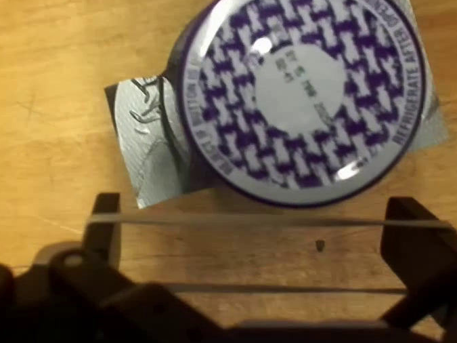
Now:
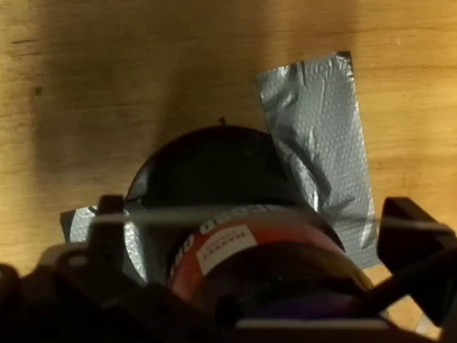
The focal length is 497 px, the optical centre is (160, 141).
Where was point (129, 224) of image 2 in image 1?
[169, 93]
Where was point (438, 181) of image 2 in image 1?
out of view
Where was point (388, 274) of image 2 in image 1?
out of view
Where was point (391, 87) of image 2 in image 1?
out of view
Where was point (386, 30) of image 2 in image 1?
out of view
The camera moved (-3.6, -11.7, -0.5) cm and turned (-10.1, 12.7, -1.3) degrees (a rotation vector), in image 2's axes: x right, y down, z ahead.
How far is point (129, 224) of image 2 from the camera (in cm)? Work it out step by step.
Same point in image 1: (169, 93)
Lens distortion: small
With the camera's turn undone = (169, 93) rotated by (10.1, -12.7, 1.3) degrees = (58, -1)
Shift in y = -1 − 224 = -225 px
Pixels from centre = -1 − 141 = -142 px
Depth = (focal length × move down − pixels from centre × move ahead) / shift = (497 × (-11.7) − (-142) × (-0.5)) / (-225) = (-5814.9 − 71) / (-225) = -5885.9 / (-225) = 26.2 cm
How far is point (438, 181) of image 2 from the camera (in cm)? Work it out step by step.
Same point in image 1: out of view, so can't triangulate
Depth by eye ≈ 27.4 cm
